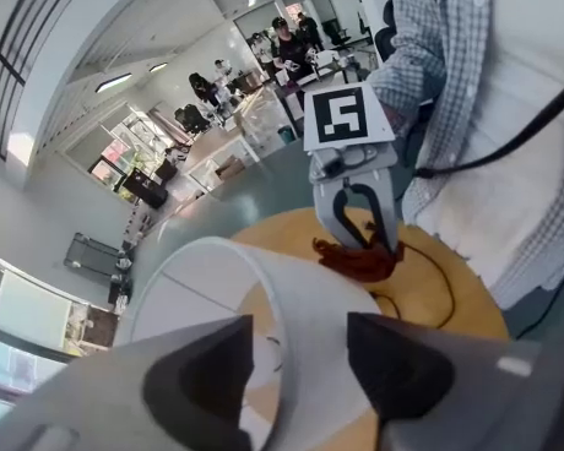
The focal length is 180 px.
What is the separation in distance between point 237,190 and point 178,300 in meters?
2.06

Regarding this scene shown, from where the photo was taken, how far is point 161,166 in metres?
3.57

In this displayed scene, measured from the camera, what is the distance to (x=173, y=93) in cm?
367.1

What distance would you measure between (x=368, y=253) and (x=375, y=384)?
0.453 feet

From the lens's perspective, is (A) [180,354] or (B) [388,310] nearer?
(A) [180,354]

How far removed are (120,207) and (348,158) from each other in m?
4.13

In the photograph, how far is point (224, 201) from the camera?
2.13m

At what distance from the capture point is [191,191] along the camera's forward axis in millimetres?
2824

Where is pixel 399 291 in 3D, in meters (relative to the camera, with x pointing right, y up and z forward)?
(0.240, -0.136, 0.326)

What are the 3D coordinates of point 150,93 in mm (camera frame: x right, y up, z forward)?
(-3273, 3222, 3431)

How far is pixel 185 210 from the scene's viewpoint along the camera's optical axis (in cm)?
254.4

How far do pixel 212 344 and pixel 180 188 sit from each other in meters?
3.67

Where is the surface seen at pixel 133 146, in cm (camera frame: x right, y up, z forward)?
(-348.5, 183.2, 347.3)

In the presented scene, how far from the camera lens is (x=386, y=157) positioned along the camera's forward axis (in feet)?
0.57

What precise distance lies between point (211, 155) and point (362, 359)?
7.177ft

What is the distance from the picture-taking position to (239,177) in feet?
7.44

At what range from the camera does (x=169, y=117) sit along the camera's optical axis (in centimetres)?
398.2

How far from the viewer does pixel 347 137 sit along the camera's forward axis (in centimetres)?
16.6

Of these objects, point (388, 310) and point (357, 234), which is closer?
point (357, 234)

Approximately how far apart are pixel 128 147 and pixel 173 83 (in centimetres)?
188.9

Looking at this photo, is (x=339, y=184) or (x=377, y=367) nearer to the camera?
(x=377, y=367)

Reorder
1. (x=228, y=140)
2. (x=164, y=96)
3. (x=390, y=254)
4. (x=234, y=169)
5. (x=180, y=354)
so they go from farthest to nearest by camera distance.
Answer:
(x=164, y=96), (x=234, y=169), (x=228, y=140), (x=390, y=254), (x=180, y=354)

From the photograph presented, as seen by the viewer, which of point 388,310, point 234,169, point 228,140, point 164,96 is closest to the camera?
point 388,310
